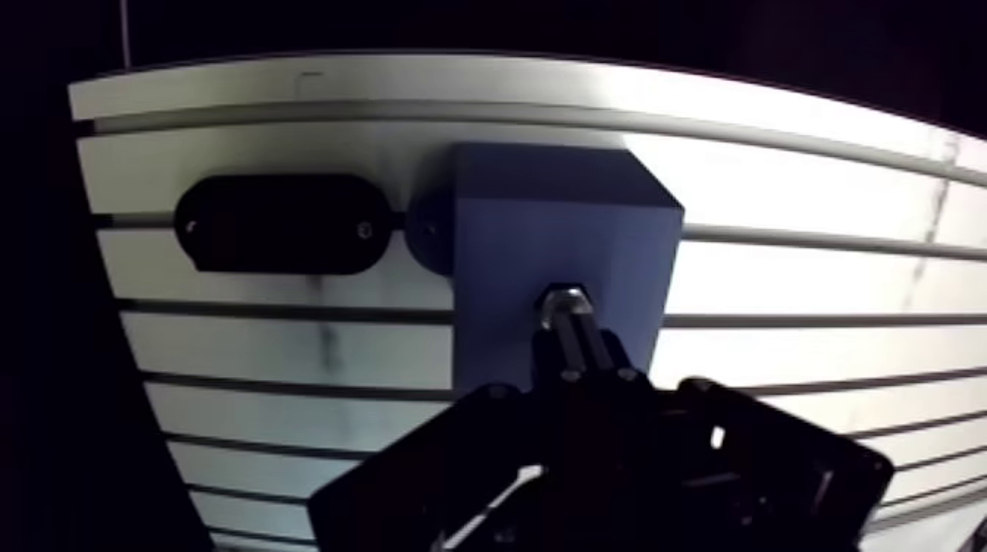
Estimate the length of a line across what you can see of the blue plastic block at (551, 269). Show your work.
Real span ~ 7.4 cm
Opposite edges: (453, 268), (672, 271)
Span in the image = sqrt((672 - 453)**2 + (271 - 268)**2) = 219 px
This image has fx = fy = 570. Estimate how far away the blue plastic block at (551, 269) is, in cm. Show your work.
Distance = focal length * real span / span in the image = 570 * 7.4 / 219 = 19.3 cm
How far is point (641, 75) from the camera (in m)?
0.22
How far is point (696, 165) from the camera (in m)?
0.24
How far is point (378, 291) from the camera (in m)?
0.27
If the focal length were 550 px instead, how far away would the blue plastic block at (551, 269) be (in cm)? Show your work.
Distance = focal length * real span / span in the image = 550 * 7.4 / 219 = 18.6 cm
